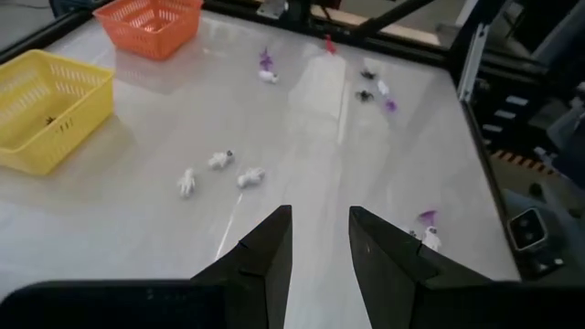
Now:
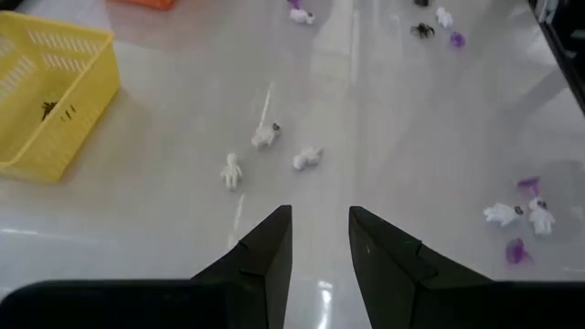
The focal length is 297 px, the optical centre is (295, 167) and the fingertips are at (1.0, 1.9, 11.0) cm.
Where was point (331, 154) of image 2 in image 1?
[271, 178]
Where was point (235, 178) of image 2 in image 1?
[189, 188]
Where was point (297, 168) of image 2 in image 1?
[241, 185]
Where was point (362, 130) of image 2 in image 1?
[299, 163]
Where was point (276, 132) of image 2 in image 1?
[229, 157]
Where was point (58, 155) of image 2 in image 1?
[52, 155]
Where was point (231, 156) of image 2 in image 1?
[189, 171]
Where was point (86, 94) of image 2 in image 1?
[83, 113]
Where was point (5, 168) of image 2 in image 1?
[8, 155]
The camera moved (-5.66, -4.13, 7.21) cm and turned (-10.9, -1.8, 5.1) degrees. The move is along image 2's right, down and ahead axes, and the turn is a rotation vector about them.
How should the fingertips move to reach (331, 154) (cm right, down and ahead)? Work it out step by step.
Match in image 1: (271, 178)
Lens distortion: small
Corrected for the turn = (271, 178) rotated by (10.9, 1.8, -5.1) degrees = (279, 123)
Shift in x = 279 - 331 = -52 px
Pixels from centre = 279 - 295 = -16 px
Depth = (focal length × move right - pixels from centre × move ahead) / shift = (297 × (-5.66) - (-16) × 7.21) / (-52) = (-1681.02 - (-115.36)) / (-52) = -1565.66 / (-52) = 30.1 cm
Right of the camera = (x - centre x) × depth / focal length = (331 - 295) × 30.1 / 297 = 3.6 cm
Down from the camera = (y - centre y) × depth / focal length = (154 - 167) × 30.1 / 297 = -1.3 cm
From the fingertips = (right, down, depth) - fingertips = (3.6, -1.3, 30.1) - (1.0, 1.9, 11.0) = (2.6, -3.2, 19.1) cm
If I closed now, would that point be between the fingertips? no
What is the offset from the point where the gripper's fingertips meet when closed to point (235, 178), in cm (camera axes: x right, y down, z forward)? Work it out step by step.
Match in image 1: (189, 188)
Lens distortion: small
Corrected for the turn = (189, 188) rotated by (10.9, 1.8, -5.1) degrees = (199, 140)
Shift in y = 140 - 178 = -38 px
Pixels from centre = 140 - 167 = -27 px
Depth = (focal length × move down - pixels from centre × move ahead) / shift = (297 × (-4.13) - (-27) × 7.21) / (-38) = (-1226.61 - (-194.67)) / (-38) = -1031.94 / (-38) = 27.2 cm
Right of the camera = (x - centre x) × depth / focal length = (235 - 295) × 27.2 / 297 = -5.5 cm
Down from the camera = (y - centre y) × depth / focal length = (178 - 167) × 27.2 / 297 = 1.0 cm
From the fingertips = (right, down, depth) - fingertips = (-5.5, 1.0, 27.2) - (1.0, 1.9, 11.0) = (-6.5, -0.9, 16.2) cm
If I closed now, would that point be between the fingertips? no
